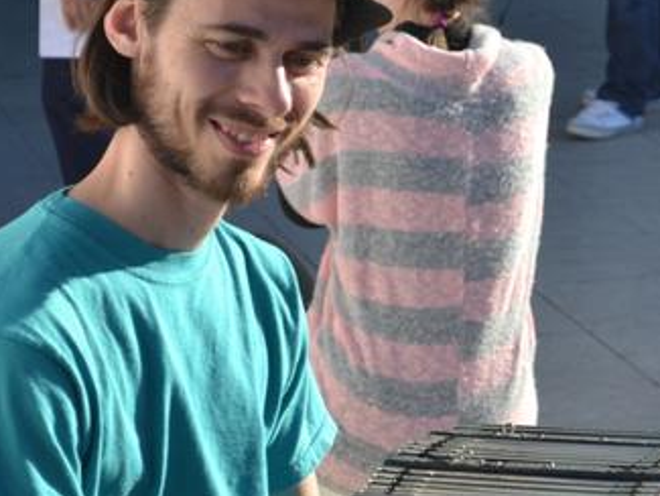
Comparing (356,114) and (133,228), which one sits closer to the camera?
(133,228)

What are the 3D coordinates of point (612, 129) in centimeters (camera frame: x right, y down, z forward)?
(102, -43, 800)

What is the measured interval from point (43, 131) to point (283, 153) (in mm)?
5653

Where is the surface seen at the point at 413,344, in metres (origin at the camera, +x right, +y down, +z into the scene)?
(0.14, 0.17, 3.82)

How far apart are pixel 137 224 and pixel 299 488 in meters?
0.48

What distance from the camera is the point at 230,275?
2.60 metres

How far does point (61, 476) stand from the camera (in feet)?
7.31

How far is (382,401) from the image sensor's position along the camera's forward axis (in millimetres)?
3841

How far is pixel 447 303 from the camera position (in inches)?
151

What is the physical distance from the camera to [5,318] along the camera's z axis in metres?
2.24

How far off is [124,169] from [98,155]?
312 centimetres

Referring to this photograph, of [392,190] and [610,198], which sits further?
[610,198]

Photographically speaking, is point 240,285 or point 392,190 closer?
point 240,285

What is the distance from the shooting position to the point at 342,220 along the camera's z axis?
12.8 ft

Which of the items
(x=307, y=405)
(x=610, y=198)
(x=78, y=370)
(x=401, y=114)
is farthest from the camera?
(x=610, y=198)

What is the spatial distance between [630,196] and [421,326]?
3.57 meters

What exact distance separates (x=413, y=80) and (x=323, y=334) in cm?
50

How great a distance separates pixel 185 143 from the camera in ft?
7.92

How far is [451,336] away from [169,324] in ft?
4.75

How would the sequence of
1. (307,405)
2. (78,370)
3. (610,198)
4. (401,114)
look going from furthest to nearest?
(610,198)
(401,114)
(307,405)
(78,370)

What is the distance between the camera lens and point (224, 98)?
2406 millimetres

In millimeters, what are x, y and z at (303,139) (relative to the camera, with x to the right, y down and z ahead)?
(-32, -131, 2686)

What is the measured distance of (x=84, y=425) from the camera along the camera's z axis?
2283 mm
